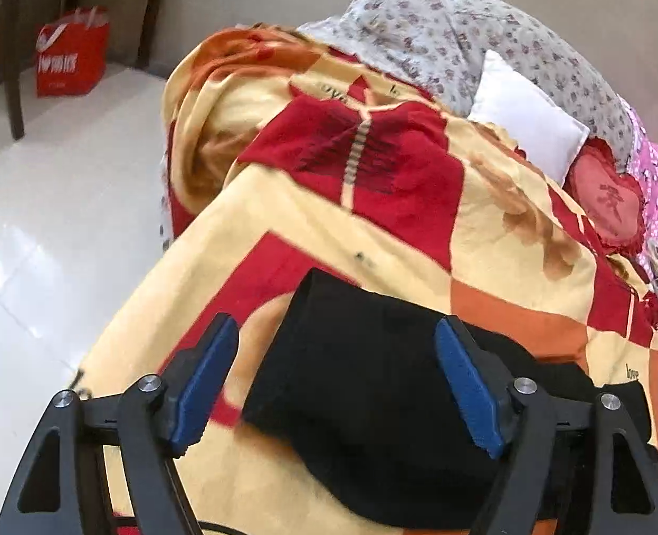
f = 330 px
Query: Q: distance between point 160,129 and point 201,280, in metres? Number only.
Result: 1.110
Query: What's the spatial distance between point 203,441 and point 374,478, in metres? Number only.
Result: 0.099
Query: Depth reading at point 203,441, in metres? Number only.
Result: 0.158
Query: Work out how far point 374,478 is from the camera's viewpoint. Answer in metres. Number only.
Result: 0.159
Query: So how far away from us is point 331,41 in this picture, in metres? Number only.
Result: 0.702
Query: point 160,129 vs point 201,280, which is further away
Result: point 160,129
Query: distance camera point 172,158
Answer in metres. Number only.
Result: 0.413
